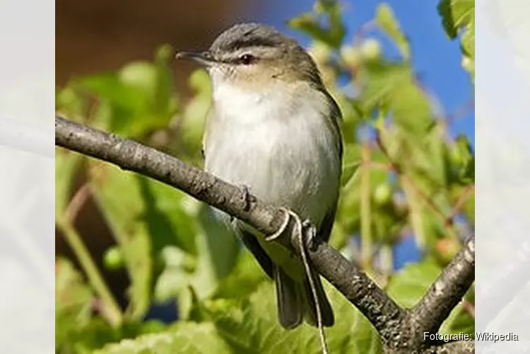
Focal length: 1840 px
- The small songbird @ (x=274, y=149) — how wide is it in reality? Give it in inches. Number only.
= 2.1
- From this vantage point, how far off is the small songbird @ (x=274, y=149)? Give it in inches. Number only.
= 27.2
